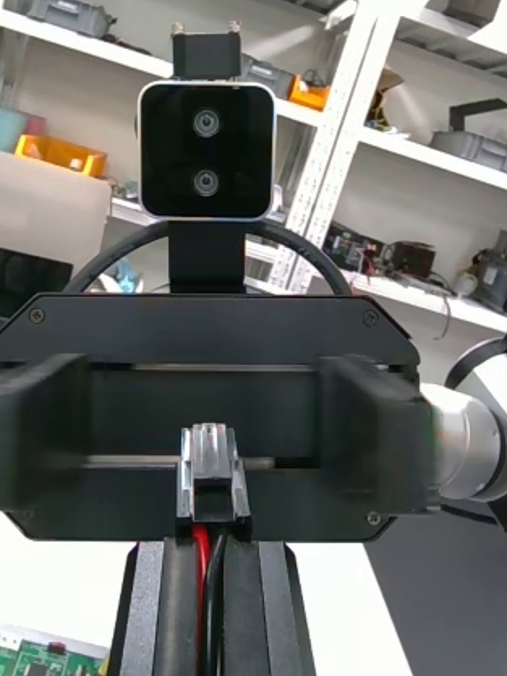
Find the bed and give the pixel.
I can't find the bed in this picture.
What's the z-distance of the plug from the camera? Roughly is fine.
4 inches
